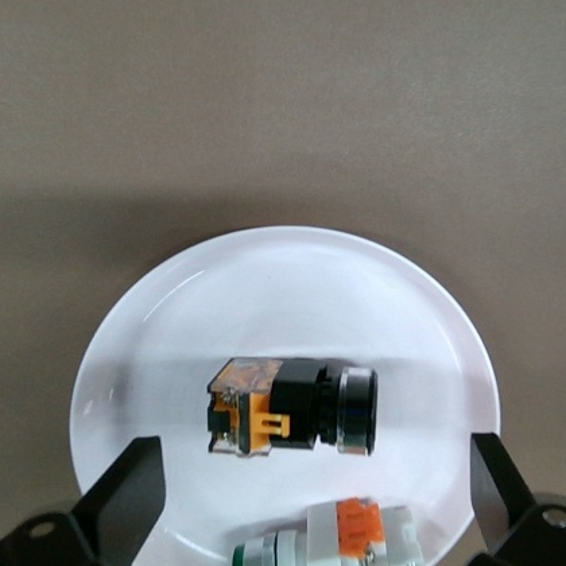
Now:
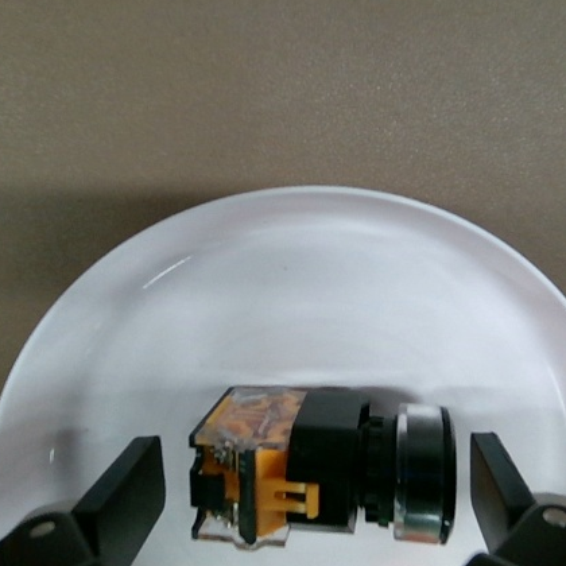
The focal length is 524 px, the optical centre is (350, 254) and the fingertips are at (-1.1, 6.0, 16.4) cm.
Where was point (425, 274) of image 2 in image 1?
[365, 281]
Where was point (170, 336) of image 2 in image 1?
[191, 322]
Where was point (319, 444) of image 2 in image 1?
[290, 391]
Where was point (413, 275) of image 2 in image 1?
[357, 282]
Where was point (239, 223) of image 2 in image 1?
[236, 248]
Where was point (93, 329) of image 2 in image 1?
[139, 318]
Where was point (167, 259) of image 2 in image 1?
[189, 272]
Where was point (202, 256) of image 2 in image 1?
[212, 270]
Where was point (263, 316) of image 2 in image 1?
[255, 309]
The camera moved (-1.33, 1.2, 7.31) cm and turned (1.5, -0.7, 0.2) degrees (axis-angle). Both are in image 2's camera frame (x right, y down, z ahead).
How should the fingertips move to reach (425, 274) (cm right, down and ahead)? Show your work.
In image 1: (365, 281)
Lens distortion: small
Corrected for the turn = (365, 281) rotated by (-1.5, 0.7, -0.2) degrees = (372, 295)
Parallax in x = 372 - 425 = -53 px
Pixels from centre = 372 - 350 = 22 px
Depth = (focal length * move right - pixels from centre * move ahead) / parallax = (524 * (-1.33) - 22 * 7.31) / (-53) = (-696.92 - 160.82) / (-53) = -857.74 / (-53) = 16.2 cm
Right of the camera = (x - centre x) * depth / focal length = (425 - 350) * 16.2 / 524 = 2.3 cm
Down from the camera = (y - centre y) * depth / focal length = (274 - 254) * 16.2 / 524 = 0.6 cm
Offset = (right, down, depth) - fingertips = (2.3, 0.6, 16.2) - (-1.1, 6.0, 16.4) = (3.4, -5.4, -0.2) cm
Between the fingers? no
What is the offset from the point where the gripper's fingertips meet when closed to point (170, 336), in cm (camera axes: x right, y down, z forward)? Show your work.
In image 1: (191, 322)
Lens distortion: small
Corrected for the turn = (191, 322) rotated by (-1.5, 0.7, -0.2) degrees = (198, 336)
Parallax in x = 198 - 170 = 28 px
Pixels from centre = 198 - 350 = -152 px
Depth = (focal length * move right - pixels from centre * move ahead) / parallax = (524 * (-1.33) - (-152) * 7.31) / 28 = (-696.92 - (-1111.12)) / 28 = 414.2 / 28 = 14.8 cm
Right of the camera = (x - centre x) * depth / focal length = (170 - 350) * 14.8 / 524 = -5.1 cm
Down from the camera = (y - centre y) * depth / focal length = (336 - 254) * 14.8 / 524 = 2.3 cm
Offset = (right, down, depth) - fingertips = (-5.1, 2.3, 14.8) - (-1.1, 6.0, 16.4) = (-4.0, -3.7, -1.6) cm
Between the fingers? no
